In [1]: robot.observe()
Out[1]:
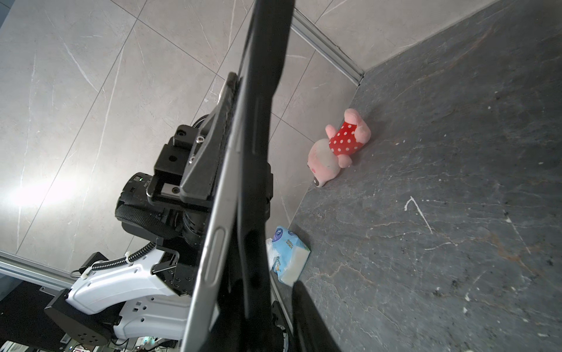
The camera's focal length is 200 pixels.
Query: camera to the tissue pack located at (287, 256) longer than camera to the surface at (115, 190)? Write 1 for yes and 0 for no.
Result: 0
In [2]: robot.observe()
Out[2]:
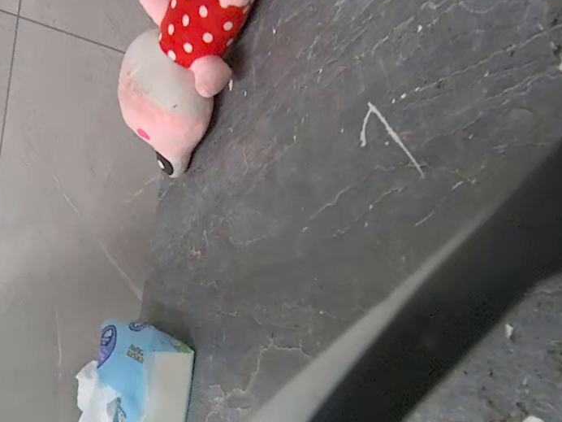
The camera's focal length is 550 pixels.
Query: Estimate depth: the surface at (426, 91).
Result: The surface at (426, 91) sits about 31.8 centimetres away.
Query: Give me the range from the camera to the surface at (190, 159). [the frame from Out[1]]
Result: Its depth is about 14.4 centimetres.
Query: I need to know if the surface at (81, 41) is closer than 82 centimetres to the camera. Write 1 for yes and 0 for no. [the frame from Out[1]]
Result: 1
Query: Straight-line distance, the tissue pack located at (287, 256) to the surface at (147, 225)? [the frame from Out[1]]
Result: My estimate is 36.7 centimetres.
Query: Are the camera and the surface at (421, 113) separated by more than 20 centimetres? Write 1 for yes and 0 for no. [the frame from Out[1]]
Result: 1
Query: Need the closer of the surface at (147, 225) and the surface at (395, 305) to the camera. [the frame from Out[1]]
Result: The surface at (147, 225) is nearer the lens.
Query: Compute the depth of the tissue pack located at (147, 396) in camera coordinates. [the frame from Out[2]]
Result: It's roughly 45.9 centimetres from the lens.
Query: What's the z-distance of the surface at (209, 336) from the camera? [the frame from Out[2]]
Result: Looks like 47.5 centimetres.
